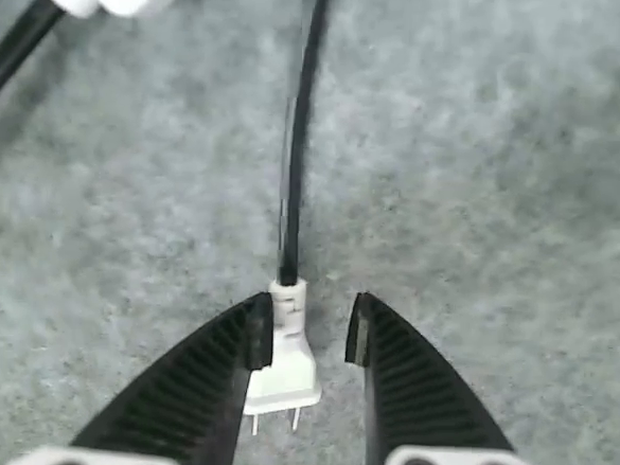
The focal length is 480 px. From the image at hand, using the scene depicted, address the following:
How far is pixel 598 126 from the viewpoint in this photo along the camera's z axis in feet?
0.386

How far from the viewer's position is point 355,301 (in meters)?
0.130

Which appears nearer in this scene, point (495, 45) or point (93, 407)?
point (495, 45)

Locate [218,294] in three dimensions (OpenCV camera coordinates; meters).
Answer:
(-0.026, 0.018, 0.139)

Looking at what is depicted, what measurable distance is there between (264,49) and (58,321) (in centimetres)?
9.8

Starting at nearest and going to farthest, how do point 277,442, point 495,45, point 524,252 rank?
point 495,45 < point 524,252 < point 277,442

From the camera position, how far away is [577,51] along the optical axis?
0.110 m

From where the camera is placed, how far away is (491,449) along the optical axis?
8.0 centimetres

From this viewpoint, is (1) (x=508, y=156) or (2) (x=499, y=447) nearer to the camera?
(2) (x=499, y=447)

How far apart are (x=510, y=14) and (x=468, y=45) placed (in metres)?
0.010

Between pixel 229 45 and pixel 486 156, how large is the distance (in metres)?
0.068

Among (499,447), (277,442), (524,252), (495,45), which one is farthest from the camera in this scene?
(277,442)

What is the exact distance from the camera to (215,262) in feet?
0.440

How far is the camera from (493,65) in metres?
0.111

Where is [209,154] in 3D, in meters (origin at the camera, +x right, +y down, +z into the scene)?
(-0.025, -0.020, 0.120)

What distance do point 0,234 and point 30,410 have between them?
0.064 meters

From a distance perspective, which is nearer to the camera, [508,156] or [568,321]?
[508,156]

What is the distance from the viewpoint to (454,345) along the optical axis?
0.148 m

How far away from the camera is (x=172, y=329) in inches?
5.68

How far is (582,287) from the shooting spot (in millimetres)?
139

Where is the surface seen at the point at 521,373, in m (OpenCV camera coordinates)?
(0.066, 0.044, 0.154)

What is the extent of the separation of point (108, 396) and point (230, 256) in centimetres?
6.6

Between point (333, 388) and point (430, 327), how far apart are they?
0.037 meters
